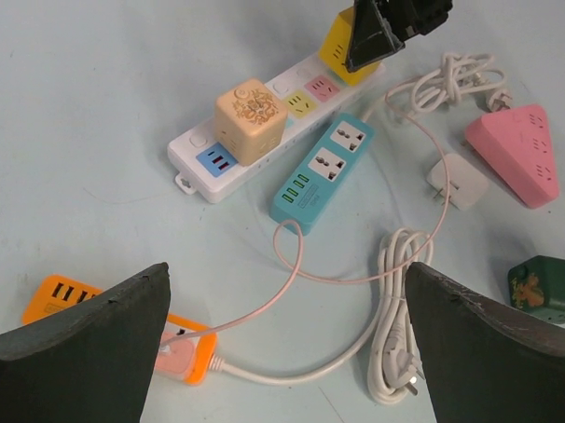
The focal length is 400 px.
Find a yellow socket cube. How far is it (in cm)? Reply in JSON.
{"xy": [333, 50], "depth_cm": 46.8}
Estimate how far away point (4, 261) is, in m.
0.375
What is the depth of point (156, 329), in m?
0.133
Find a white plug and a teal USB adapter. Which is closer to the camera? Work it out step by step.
White plug: at (467, 179), depth ≈ 48.8 cm
Teal USB adapter: at (300, 200), depth ≈ 42.0 cm
Comparison: 42.0 < 48.8
Answer: teal USB adapter
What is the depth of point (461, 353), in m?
0.101
